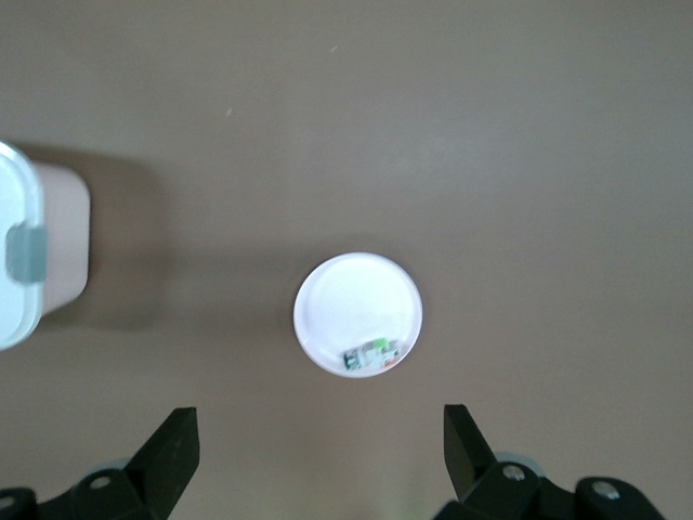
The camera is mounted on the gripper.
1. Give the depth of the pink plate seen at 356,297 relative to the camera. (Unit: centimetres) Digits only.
61.6
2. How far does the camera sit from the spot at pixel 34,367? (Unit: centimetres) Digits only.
64.3
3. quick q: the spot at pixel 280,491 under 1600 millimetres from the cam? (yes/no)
Yes
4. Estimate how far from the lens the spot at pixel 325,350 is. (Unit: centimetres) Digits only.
62.7
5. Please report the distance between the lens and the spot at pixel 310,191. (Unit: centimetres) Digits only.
59.4
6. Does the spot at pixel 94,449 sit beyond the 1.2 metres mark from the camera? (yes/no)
No
